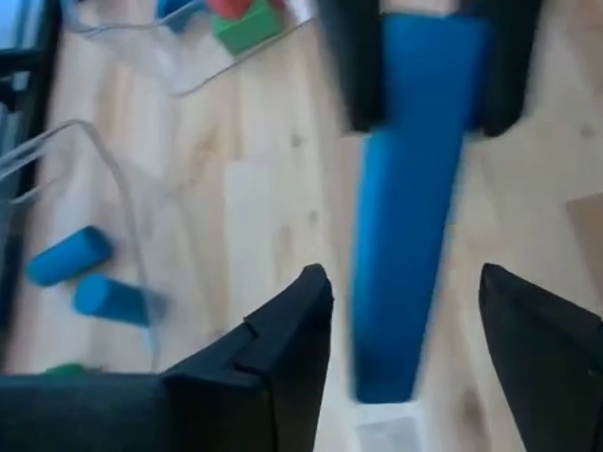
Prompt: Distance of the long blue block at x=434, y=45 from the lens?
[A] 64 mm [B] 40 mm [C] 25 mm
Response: A

